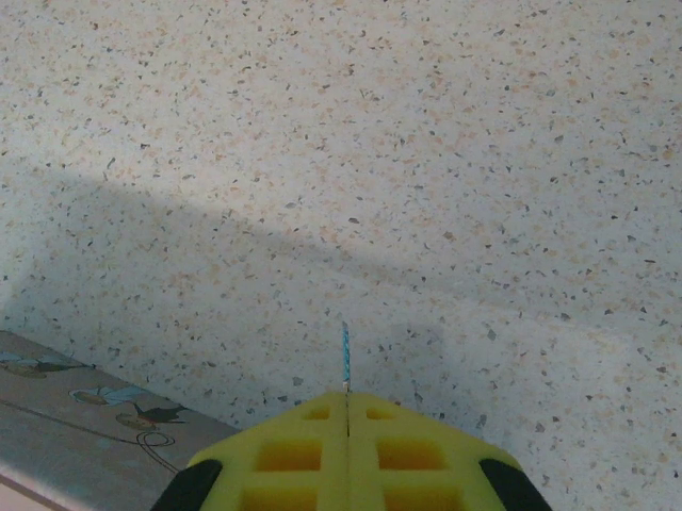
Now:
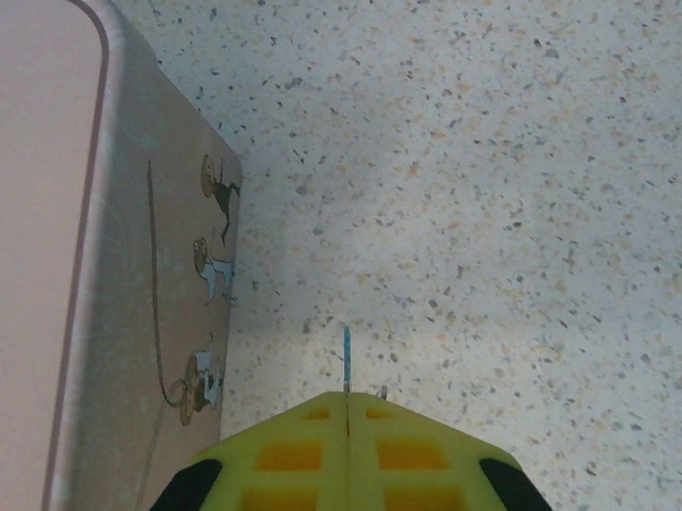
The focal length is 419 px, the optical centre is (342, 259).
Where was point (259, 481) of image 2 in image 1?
on the gripper
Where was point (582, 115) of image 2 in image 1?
out of view
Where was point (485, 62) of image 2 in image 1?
out of view
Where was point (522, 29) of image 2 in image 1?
out of view
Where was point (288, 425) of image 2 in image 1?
on the gripper
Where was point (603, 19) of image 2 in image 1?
out of view
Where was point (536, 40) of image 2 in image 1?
out of view
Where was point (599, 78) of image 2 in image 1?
out of view
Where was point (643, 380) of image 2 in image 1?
out of view
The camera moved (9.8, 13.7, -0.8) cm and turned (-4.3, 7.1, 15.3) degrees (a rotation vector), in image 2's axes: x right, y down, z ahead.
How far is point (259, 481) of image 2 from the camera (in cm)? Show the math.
In image 1: it moves with the camera, so can't triangulate
Depth by eye ≈ 5.9 cm
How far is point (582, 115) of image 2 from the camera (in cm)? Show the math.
In image 1: out of view, so can't triangulate
Depth by eye ≈ 15.8 cm
